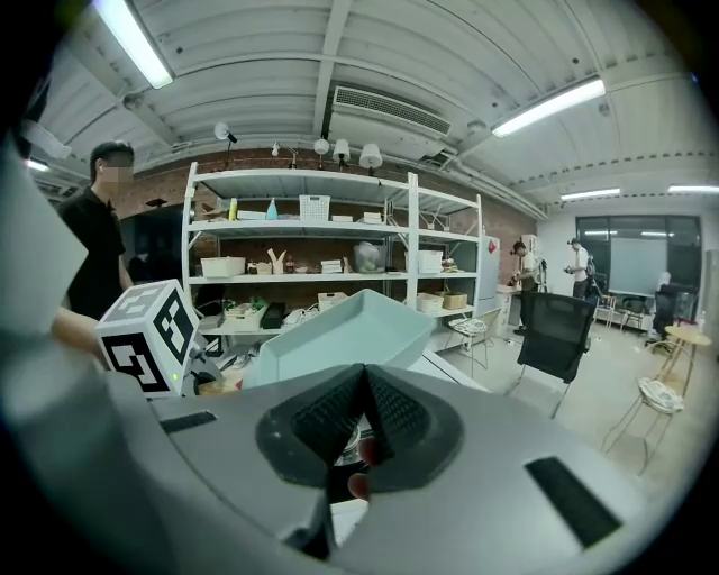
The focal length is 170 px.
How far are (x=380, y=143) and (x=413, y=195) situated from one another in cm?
94.0

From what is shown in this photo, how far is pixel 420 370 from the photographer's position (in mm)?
511

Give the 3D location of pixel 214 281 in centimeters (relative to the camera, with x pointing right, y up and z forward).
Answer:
(-116.9, 1.1, 107.4)

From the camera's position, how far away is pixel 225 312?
136.7cm

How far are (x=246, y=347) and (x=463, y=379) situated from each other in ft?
6.871

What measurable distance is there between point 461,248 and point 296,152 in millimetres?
2286

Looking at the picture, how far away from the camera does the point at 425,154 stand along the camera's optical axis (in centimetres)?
186.0

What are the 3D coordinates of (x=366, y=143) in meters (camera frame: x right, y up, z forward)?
(0.039, 1.709, 1.732)

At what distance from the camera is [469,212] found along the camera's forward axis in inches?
102.21

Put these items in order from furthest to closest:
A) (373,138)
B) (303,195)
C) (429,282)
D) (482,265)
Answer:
(429,282)
(482,265)
(373,138)
(303,195)

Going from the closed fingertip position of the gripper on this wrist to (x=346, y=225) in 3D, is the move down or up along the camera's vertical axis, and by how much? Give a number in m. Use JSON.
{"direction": "up", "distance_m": 0.527}

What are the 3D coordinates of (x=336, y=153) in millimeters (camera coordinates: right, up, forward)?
(-245, 1170, 1305)

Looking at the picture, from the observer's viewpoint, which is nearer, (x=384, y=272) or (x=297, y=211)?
(x=384, y=272)

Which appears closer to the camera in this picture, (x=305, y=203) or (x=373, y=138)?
(x=305, y=203)

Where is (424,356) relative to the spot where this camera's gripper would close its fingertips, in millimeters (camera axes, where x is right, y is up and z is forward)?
(237, -228, 488)

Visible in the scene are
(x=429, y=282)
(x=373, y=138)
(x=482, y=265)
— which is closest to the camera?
(x=373, y=138)

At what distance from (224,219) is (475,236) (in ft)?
10.731

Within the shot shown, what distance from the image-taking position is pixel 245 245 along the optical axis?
1.681 metres

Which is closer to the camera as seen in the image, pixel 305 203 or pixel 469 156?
pixel 305 203

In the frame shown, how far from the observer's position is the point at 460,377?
445 mm

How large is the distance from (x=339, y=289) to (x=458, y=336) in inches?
66.22

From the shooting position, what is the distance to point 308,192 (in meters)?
1.624

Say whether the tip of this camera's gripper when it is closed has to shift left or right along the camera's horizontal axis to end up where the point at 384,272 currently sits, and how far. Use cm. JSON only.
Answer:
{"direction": "right", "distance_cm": 19.5}

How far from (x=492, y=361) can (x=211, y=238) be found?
3664 mm

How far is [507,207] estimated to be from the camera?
9.496ft

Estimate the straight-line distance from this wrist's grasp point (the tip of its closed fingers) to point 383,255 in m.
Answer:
1.394

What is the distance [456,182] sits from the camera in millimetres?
2425
